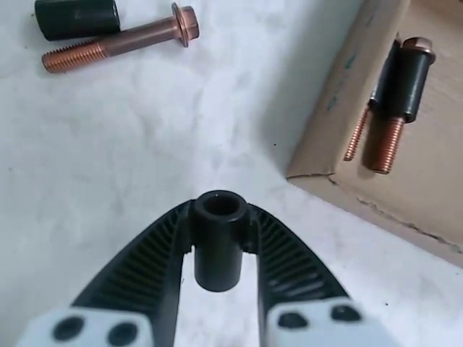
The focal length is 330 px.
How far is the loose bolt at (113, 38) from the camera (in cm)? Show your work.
Real span ≈ 7.0 cm
Edges: (46, 52), (196, 21)
Span in the image = √((196 − 46)² + (52 − 21)²) = 153 px
Distance from the camera = focal length × real span ÷ span in the image = 330 × 7.0 ÷ 153 = 15.1 cm
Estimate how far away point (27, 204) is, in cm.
14.7
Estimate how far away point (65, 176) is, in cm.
15.1
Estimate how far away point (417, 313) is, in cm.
17.3
